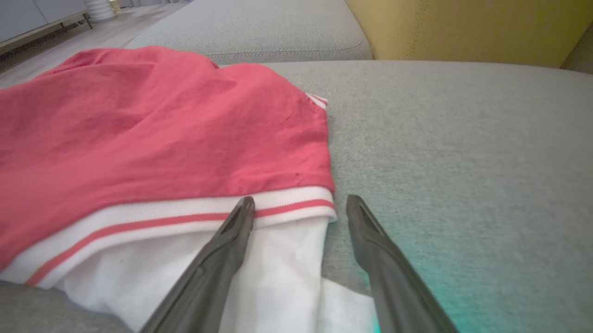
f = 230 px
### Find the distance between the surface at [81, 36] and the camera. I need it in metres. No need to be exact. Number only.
2.01

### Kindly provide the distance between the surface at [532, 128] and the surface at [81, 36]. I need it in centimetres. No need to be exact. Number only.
316

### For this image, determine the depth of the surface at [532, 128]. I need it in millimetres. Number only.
156

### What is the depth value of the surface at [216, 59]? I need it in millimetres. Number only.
435

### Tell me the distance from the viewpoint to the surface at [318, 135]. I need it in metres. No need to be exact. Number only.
0.14

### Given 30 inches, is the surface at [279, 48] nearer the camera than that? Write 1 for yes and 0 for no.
1

